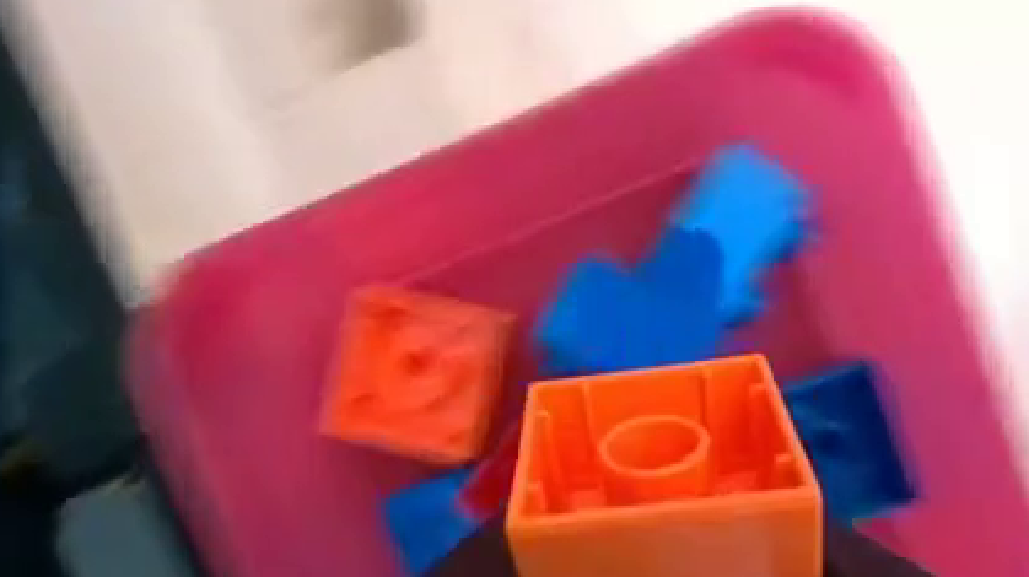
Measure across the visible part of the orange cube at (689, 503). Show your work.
True size ≈ 3.1 cm
Opposite edges: (506, 526), (818, 488)
Size in pixels = sqrt((818 - 506)^2 + (526 - 488)^2) = 314 px
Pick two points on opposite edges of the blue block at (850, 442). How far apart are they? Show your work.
True size ≈ 3.0 cm
Opposite edges: (825, 375), (876, 513)
Size in pixels = sqrt((876 - 825)^2 + (513 - 375)^2) = 147 px
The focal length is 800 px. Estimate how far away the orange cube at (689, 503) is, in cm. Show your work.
Depth = focal length * true size / size in pixels = 800 * 3.1 / 314 = 7.9 cm
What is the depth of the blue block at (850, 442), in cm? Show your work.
Depth = focal length * true size / size in pixels = 800 * 3.0 / 147 = 16.3 cm
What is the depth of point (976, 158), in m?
0.17
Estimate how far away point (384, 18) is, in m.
0.18
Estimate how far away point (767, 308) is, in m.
0.18
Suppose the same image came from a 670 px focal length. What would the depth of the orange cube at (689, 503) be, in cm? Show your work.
Depth = focal length * true size / size in pixels = 670 * 3.1 / 314 = 6.6 cm
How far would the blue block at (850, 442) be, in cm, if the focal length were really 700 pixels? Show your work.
Depth = focal length * true size / size in pixels = 700 * 3.0 / 147 = 14.3 cm
